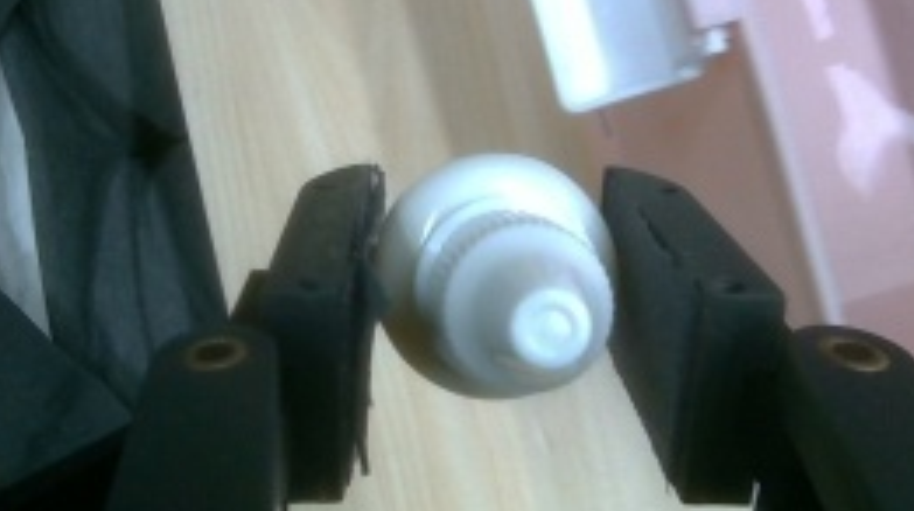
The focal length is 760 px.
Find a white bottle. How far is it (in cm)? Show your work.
Pixel: (495, 246)
Edges: (495, 155), (495, 397)
Size in the image = 397 - 155 = 242 px
Real size ≈ 2.8 cm
Distance from the camera = focal length * real size / size in the image = 760 * 2.8 / 242 = 8.8 cm
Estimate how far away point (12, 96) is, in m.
0.344
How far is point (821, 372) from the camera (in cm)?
6.6
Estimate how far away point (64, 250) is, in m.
0.343
